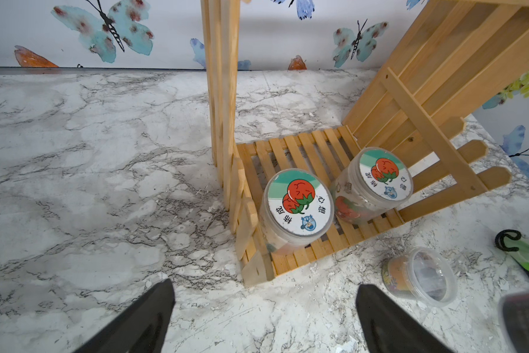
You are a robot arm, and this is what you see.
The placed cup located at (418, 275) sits 10.8 inches from the gripper's fingertips.
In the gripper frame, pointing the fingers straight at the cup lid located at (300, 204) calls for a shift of 1.6 inches right and 1.4 inches down.
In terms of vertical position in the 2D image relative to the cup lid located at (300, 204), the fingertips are further down.
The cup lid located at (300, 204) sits 5.4 inches from the gripper's fingertips.
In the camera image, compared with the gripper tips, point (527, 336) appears lower.
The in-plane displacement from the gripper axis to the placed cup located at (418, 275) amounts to 8.1 inches right and 5.4 inches down.
